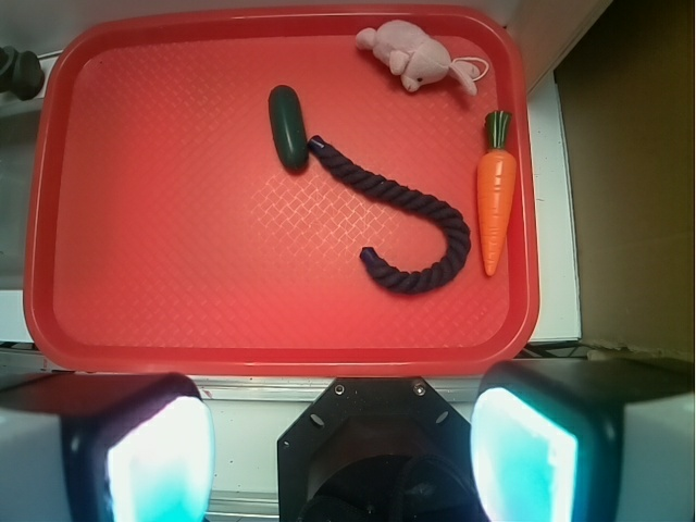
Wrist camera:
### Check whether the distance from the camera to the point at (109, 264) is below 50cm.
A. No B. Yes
B. Yes

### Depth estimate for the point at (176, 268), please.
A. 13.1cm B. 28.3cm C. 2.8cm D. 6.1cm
B. 28.3cm

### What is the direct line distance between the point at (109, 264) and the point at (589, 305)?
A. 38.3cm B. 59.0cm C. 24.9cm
A. 38.3cm

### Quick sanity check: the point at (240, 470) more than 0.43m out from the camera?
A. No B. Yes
A. No

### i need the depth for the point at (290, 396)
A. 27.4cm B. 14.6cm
A. 27.4cm

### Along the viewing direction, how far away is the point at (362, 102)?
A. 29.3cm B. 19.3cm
A. 29.3cm

